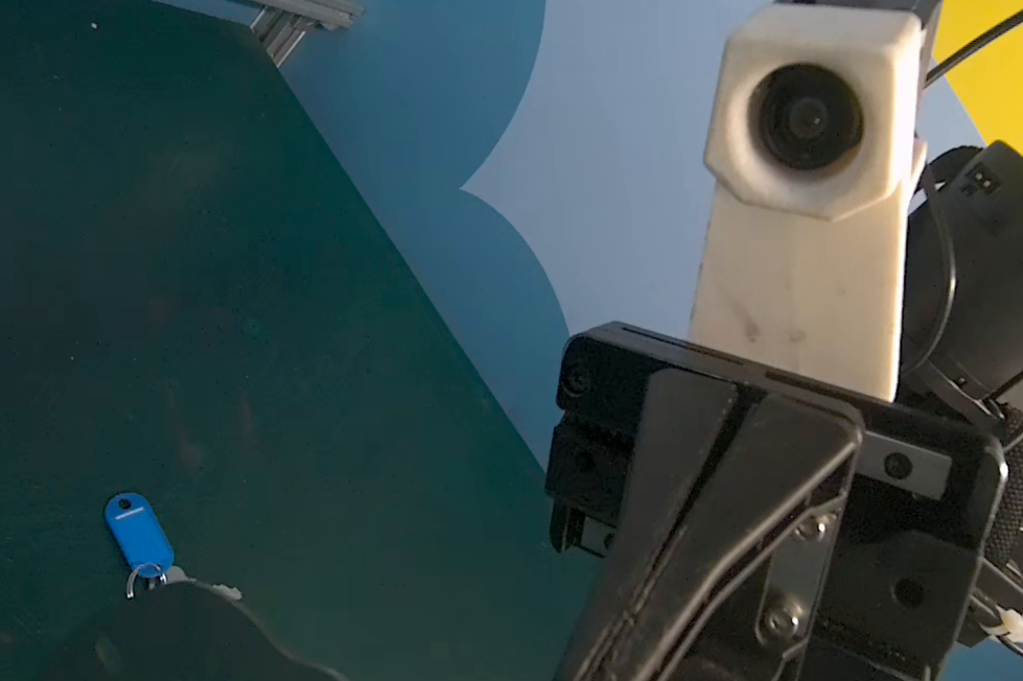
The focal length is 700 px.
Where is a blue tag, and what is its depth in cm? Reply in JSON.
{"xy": [133, 520], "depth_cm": 37.6}
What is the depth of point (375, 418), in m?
0.569
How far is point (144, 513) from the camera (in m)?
0.383
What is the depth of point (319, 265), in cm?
61.3
